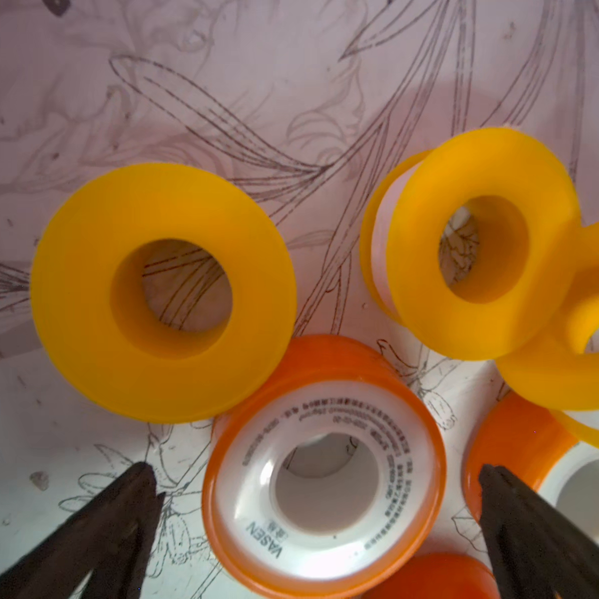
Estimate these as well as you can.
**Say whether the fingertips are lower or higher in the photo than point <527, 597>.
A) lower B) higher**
B)

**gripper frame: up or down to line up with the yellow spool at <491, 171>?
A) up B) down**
A)

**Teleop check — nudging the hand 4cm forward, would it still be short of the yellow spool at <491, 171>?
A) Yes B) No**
B)

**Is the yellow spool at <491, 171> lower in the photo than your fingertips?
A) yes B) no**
B)

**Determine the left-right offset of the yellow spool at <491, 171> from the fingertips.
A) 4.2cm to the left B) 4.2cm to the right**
B)

